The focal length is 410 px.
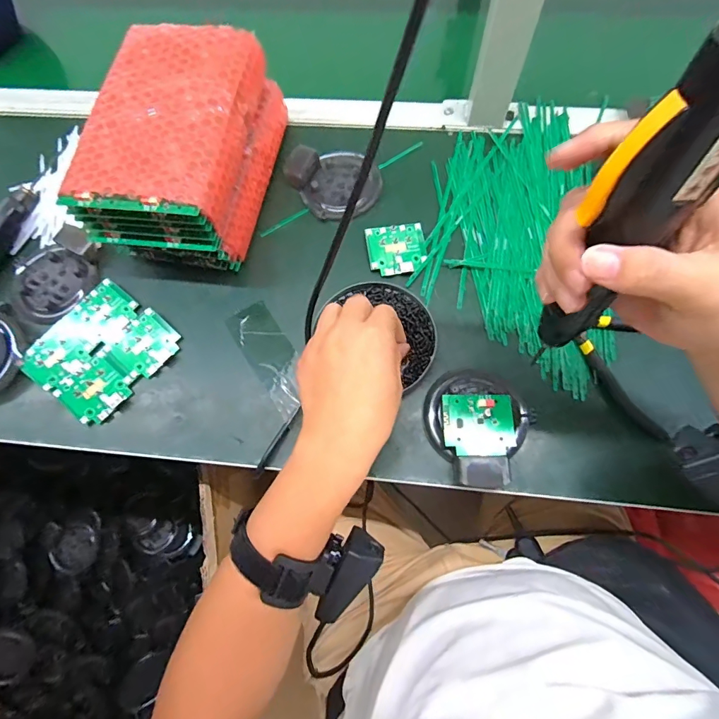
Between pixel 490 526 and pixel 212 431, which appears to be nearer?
pixel 212 431

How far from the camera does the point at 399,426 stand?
0.374 meters

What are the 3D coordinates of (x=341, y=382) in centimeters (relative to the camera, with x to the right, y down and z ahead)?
(-1.3, 1.6, 29.0)

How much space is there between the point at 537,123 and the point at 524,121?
0.050 feet

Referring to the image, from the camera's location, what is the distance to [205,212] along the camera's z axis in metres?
0.338

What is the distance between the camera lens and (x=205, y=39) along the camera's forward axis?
38.6 centimetres

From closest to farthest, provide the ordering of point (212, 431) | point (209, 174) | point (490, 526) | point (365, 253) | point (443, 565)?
point (209, 174)
point (212, 431)
point (365, 253)
point (443, 565)
point (490, 526)

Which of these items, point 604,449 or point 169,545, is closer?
point 604,449

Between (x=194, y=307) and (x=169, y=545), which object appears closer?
(x=194, y=307)

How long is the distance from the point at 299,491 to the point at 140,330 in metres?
0.247

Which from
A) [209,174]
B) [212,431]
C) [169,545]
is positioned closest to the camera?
[209,174]

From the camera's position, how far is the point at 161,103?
358 millimetres

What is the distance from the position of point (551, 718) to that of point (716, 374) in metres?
0.237

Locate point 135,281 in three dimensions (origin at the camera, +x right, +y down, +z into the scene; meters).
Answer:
(-0.236, -0.082, 0.432)

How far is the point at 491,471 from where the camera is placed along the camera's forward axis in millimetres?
339

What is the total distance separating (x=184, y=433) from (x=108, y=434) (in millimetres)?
73

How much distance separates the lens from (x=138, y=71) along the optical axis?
376mm

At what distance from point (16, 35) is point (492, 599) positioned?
3.095 feet

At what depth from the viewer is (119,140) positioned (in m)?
0.352

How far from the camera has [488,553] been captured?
20.57 inches

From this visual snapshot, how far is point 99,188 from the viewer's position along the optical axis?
0.338 m

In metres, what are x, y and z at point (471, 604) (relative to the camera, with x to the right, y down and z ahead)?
(0.101, 0.222, 0.371)

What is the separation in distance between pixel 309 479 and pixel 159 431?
187 mm
